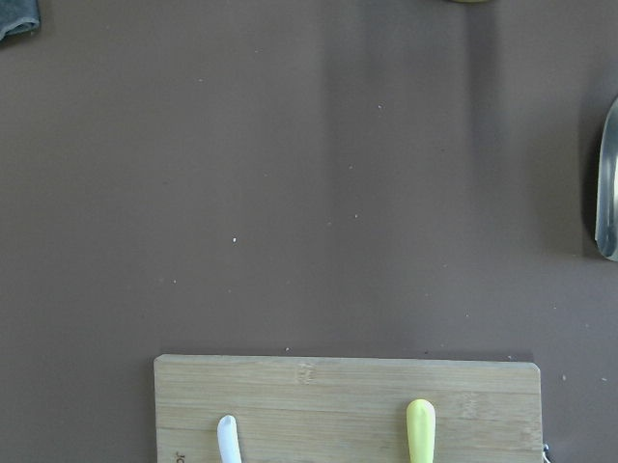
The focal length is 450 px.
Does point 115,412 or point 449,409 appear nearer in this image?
point 449,409

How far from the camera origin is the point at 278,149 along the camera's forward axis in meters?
0.402

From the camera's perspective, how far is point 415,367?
1.185 ft

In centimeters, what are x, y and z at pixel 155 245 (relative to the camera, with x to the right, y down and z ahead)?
(-14.7, 1.5, 42.7)

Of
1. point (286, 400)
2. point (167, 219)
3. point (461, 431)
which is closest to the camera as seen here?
point (461, 431)

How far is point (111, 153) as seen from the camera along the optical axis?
43.6cm

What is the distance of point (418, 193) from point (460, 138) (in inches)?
2.20

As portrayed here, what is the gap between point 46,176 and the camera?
1.481 feet

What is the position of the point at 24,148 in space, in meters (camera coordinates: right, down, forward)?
(-0.293, -0.084, 0.457)

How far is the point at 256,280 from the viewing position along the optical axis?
0.406m

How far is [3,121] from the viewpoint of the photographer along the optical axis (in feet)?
1.517

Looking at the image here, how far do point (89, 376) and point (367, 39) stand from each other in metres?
0.414

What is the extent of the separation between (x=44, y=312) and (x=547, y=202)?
0.480 metres

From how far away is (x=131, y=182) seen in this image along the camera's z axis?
432 mm

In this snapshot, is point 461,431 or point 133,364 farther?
point 133,364

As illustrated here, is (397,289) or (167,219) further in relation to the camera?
(167,219)

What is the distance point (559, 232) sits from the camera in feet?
1.160

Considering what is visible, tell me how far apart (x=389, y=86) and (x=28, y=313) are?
16.51 inches

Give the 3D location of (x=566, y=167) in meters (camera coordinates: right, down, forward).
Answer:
(0.202, -0.050, 0.352)

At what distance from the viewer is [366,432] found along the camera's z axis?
0.369 metres

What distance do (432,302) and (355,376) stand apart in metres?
0.089

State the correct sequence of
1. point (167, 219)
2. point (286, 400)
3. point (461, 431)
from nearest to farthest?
1. point (461, 431)
2. point (286, 400)
3. point (167, 219)
